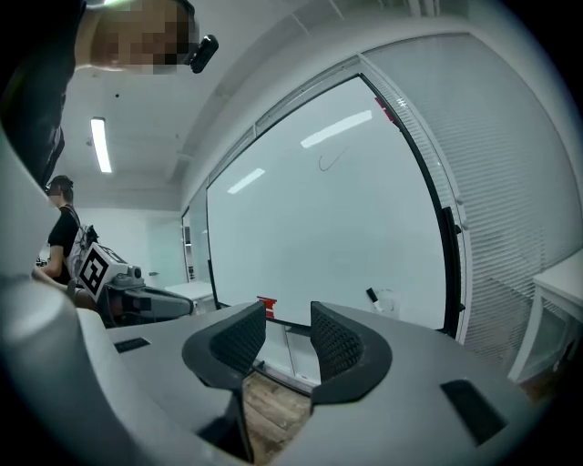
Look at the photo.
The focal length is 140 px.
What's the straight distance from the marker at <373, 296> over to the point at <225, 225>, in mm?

~805 millimeters

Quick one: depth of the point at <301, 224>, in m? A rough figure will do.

~0.48 meters

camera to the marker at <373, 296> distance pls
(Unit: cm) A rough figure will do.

~33 centimeters

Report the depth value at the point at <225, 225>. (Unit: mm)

~785 millimeters

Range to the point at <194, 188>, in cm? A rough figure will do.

~209 centimeters

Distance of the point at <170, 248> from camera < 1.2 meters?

no

